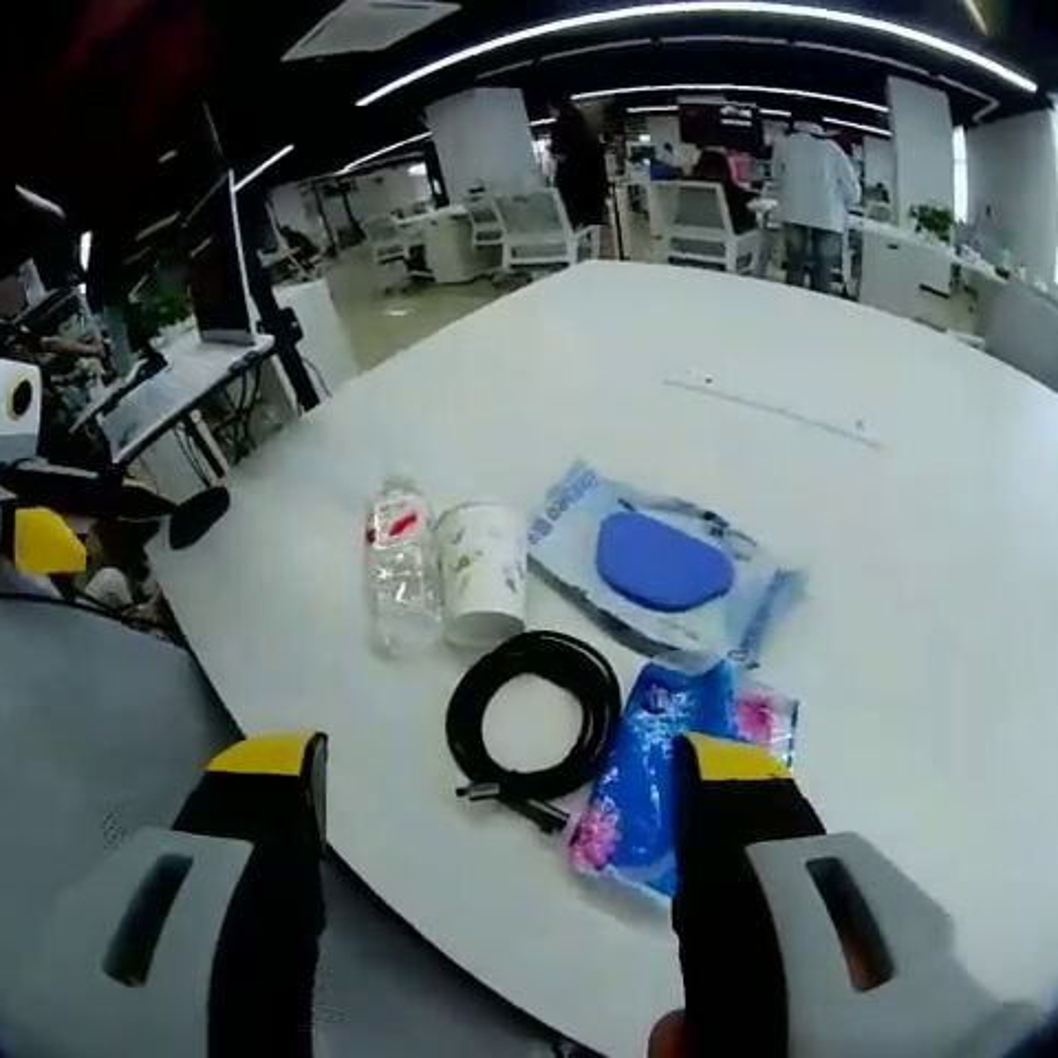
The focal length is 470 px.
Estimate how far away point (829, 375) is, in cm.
47.9
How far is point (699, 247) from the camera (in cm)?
208.9
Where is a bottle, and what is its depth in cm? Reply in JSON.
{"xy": [402, 578], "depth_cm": 31.5}
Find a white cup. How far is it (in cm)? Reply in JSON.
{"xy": [481, 538], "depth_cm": 30.1}
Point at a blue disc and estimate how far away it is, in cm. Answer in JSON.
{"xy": [653, 563], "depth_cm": 32.0}
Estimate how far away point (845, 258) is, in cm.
176.6
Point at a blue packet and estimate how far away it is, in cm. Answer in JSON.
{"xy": [730, 627], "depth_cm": 27.0}
